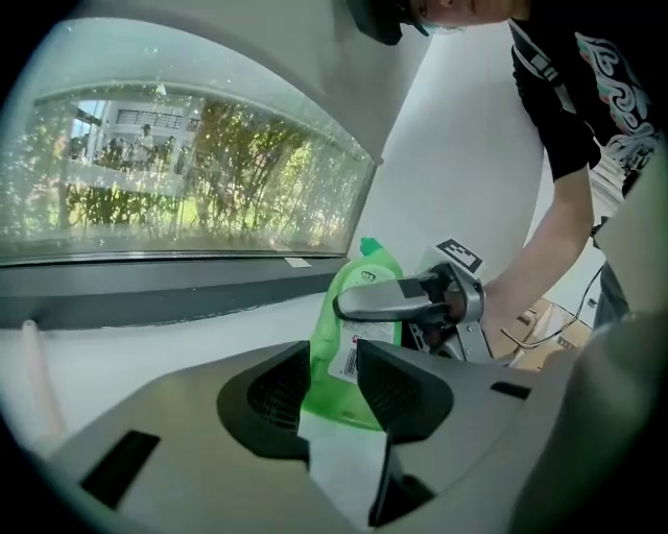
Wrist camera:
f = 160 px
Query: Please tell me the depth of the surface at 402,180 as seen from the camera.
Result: The depth is 0.366m.
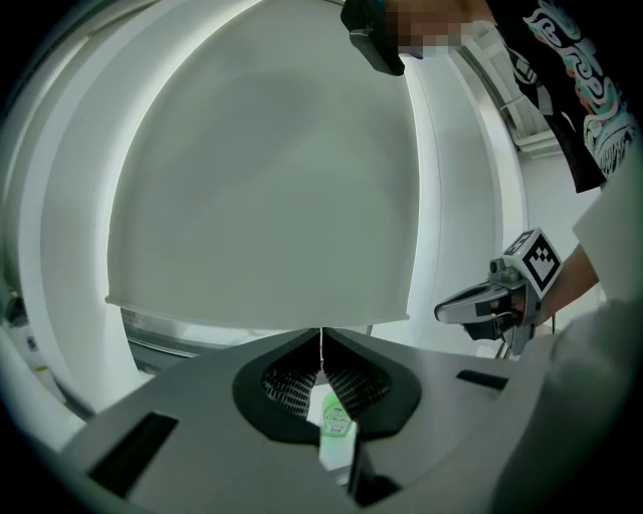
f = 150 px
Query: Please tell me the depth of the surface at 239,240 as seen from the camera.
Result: The depth is 0.262m.
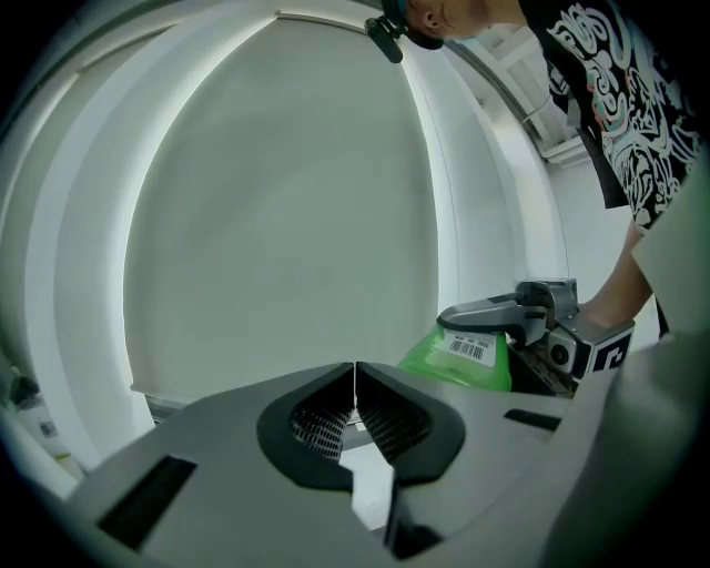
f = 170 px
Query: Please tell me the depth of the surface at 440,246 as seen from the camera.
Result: The depth is 0.457m.
